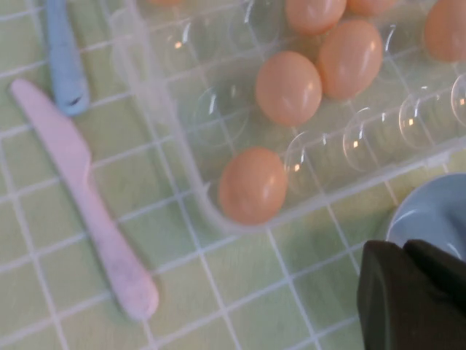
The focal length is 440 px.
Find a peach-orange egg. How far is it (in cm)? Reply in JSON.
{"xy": [350, 54], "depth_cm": 29.3}
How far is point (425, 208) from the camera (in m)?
0.318
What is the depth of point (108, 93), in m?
0.316
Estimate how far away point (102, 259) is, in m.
0.287
